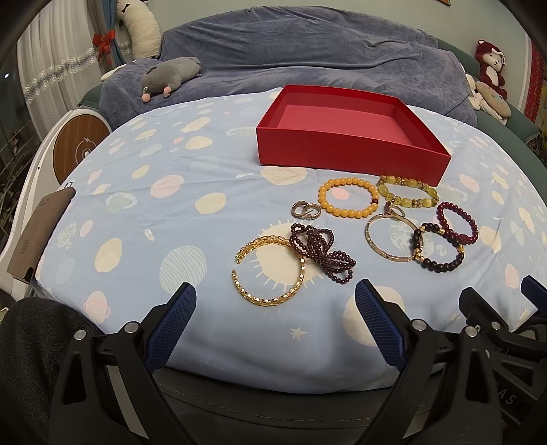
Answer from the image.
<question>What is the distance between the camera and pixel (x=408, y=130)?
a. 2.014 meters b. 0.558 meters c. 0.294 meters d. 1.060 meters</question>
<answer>c. 0.294 meters</answer>
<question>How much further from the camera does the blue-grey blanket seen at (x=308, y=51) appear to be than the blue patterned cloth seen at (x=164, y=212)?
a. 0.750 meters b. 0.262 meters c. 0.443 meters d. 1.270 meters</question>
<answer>a. 0.750 meters</answer>
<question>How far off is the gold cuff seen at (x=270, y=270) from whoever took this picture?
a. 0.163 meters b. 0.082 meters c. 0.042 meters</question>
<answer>a. 0.163 meters</answer>
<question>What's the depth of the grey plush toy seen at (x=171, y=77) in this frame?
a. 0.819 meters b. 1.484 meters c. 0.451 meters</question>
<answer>a. 0.819 meters</answer>
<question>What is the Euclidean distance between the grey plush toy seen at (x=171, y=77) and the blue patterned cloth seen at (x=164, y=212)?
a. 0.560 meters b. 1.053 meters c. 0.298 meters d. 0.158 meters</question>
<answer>b. 1.053 meters</answer>
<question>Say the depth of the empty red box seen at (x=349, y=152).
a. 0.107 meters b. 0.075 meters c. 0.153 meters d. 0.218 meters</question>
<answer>d. 0.218 meters</answer>
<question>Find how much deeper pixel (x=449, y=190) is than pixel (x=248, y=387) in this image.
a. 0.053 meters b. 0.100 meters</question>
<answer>b. 0.100 meters</answer>
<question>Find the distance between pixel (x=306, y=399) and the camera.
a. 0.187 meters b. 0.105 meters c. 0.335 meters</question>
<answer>b. 0.105 meters</answer>
